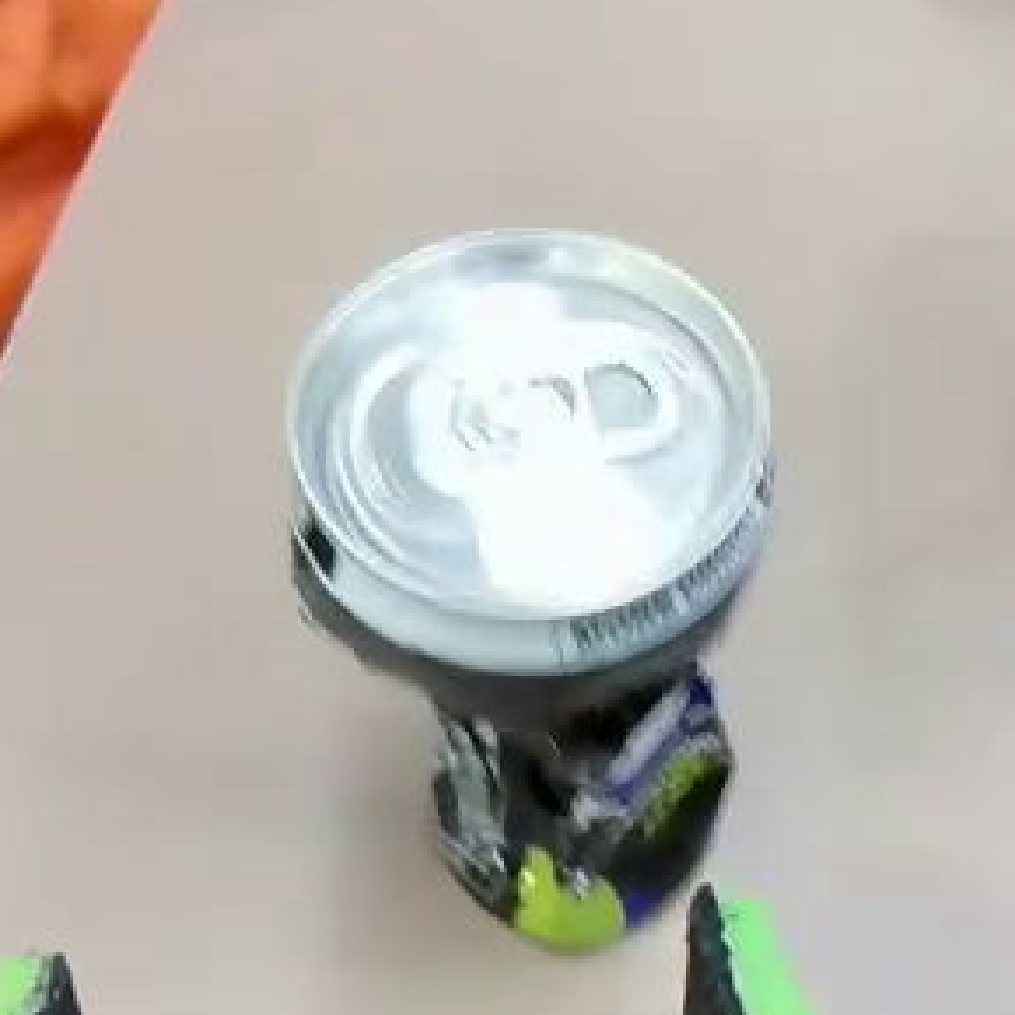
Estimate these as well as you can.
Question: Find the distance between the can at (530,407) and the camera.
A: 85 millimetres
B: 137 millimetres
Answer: B

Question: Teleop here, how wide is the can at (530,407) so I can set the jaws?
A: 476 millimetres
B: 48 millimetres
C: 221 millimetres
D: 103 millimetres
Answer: B

